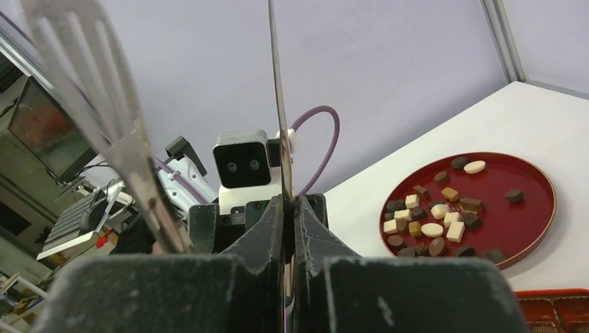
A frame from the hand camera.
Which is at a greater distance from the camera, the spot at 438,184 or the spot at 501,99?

The spot at 501,99

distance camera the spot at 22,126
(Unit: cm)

85.7 centimetres

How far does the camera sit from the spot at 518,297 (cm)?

37.0 centimetres

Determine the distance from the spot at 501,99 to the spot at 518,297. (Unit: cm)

57.3 centimetres

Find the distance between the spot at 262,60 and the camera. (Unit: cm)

77.1 centimetres

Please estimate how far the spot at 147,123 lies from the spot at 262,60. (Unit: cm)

36.2 centimetres

